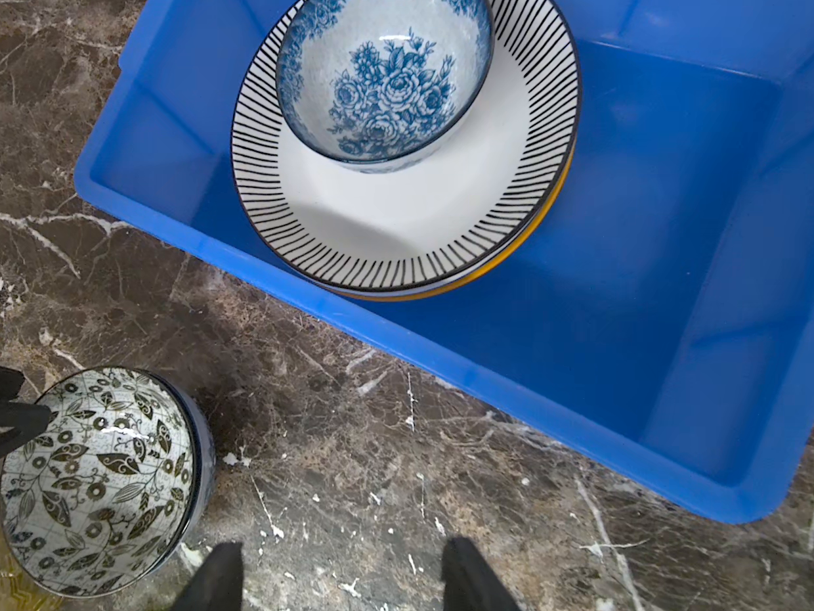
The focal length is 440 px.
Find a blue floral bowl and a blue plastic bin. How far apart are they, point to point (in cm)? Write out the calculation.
Blue floral bowl: pixel (385, 57), depth ≈ 27.8 cm
Blue plastic bin: pixel (656, 330), depth ≈ 24.8 cm
Offset in the image plane ≈ 21.8 cm
Depth offset = 27.8 - 24.8 = 3.0 cm
Straight-line distance = sqrt(offset in the image plane^2 + depth offset^2) = sqrt(21.8^2 + 3.0^2) = 22.0 cm
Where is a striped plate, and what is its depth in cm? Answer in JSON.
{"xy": [398, 235], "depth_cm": 26.7}
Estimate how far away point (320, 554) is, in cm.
28.4
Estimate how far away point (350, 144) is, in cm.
27.3
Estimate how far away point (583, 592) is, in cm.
24.1
